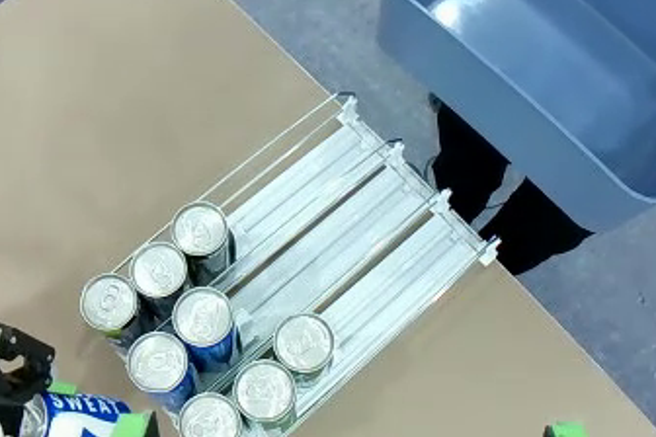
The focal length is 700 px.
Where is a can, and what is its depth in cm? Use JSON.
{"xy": [159, 367], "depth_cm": 56.3}
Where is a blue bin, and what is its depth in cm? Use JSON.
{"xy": [532, 18], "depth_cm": 60.3}
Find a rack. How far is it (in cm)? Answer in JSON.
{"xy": [346, 240], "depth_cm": 75.9}
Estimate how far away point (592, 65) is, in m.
0.59
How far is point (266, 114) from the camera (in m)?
0.81
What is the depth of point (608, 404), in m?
0.72
